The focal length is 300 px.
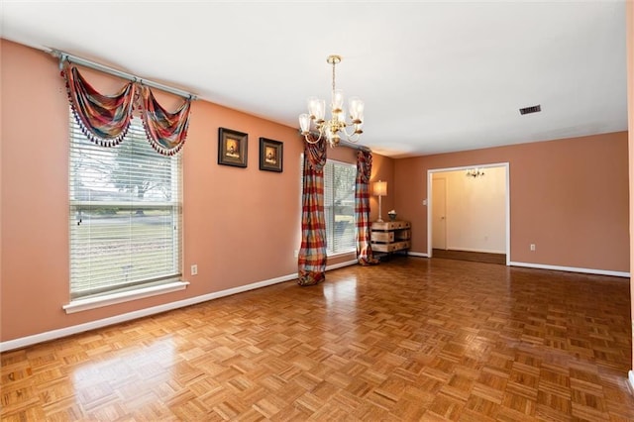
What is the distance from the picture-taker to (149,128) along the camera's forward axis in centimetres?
296

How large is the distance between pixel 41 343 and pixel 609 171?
7576 millimetres

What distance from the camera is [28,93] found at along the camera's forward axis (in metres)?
2.38

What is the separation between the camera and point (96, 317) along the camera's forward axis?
8.93 feet

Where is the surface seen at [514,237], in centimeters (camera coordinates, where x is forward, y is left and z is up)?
(571, -375, -50)

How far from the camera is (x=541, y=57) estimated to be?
253cm

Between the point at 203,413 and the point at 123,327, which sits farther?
the point at 123,327

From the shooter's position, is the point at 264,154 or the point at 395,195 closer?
the point at 264,154

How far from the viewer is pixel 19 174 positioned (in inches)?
92.0

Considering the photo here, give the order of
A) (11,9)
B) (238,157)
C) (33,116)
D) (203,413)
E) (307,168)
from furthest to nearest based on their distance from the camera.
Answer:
(307,168), (238,157), (33,116), (11,9), (203,413)

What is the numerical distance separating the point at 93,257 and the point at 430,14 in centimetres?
335

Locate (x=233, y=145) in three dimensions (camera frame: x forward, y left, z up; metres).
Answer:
(3.81, 1.06, 0.83)

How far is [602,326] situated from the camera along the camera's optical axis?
278cm

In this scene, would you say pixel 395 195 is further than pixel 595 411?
Yes

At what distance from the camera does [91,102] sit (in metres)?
2.59

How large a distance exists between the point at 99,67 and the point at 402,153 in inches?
214

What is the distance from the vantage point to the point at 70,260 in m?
2.61

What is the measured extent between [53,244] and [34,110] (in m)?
1.09

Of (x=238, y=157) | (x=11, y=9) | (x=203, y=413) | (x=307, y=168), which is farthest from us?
(x=307, y=168)

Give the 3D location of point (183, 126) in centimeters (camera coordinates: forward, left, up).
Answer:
(324, 143, 91)

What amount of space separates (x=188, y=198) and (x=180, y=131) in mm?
731

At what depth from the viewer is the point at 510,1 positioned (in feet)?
6.07

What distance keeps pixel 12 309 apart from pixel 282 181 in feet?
10.1
